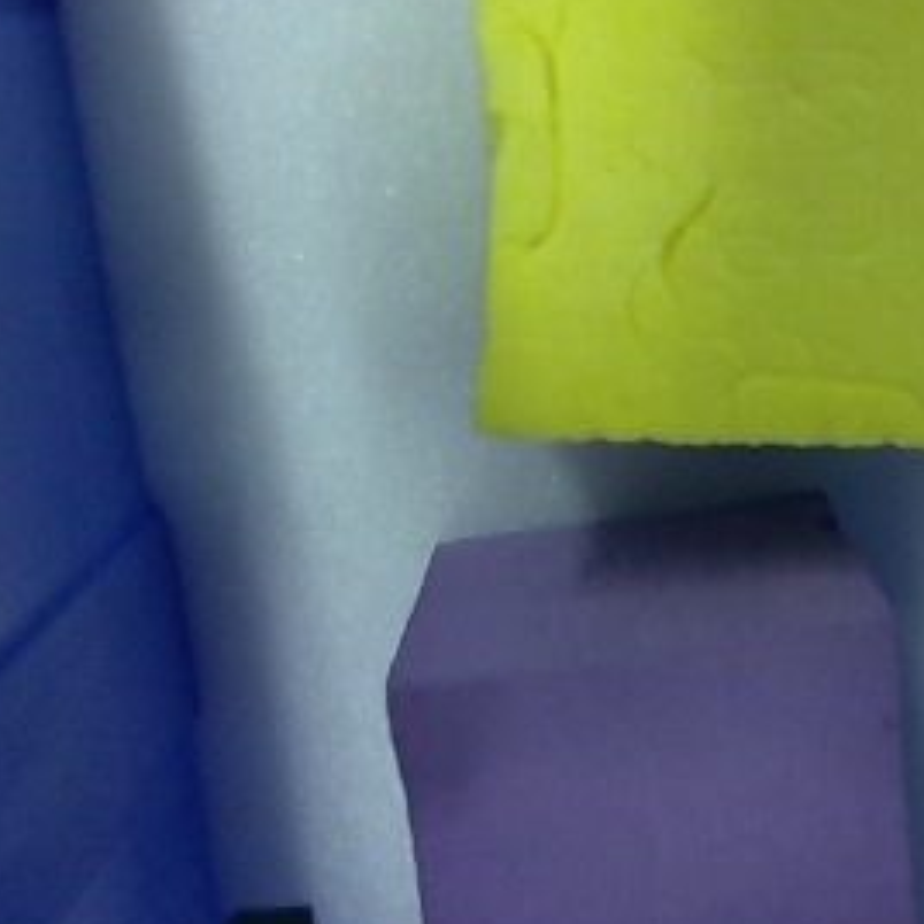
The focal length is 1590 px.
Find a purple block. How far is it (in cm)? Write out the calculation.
Location: (643, 708)
Endpoints: (420, 853), (899, 800)
Apparent size = √((899 - 420)² + (853 - 800)²) = 482 px
Real size ≈ 5.5 cm
Depth = focal length · real size / apparent size = 1590 · 5.5 / 482 = 18.1 cm
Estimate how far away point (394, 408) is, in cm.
23.6
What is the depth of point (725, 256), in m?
0.170
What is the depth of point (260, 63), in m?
0.226
